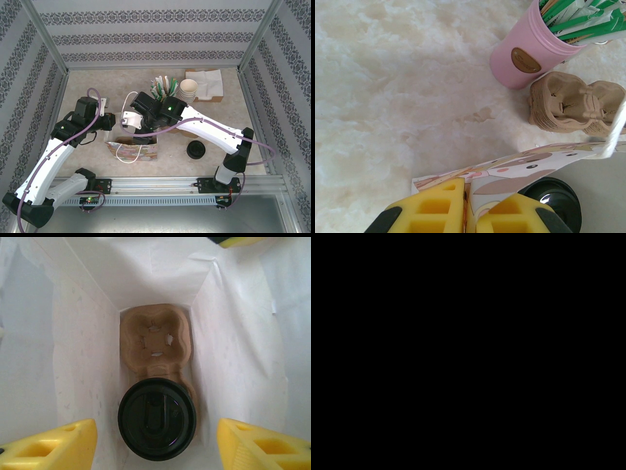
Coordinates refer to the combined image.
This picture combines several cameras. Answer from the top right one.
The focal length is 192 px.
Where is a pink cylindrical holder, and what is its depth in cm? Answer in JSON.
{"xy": [509, 67], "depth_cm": 34.9}
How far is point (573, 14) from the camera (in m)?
0.226
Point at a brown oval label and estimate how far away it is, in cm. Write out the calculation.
Pixel: (526, 60)
Opposite edges: (511, 52), (536, 72)
Span in pixels = √((536 − 511)² + (72 − 52)²) = 32 px
Physical span ≈ 5.6 cm
Depth = focal length × physical span / span in pixels = 192 × 5.6 / 32 = 33.6 cm
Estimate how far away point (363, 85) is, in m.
0.312
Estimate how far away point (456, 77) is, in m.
0.368
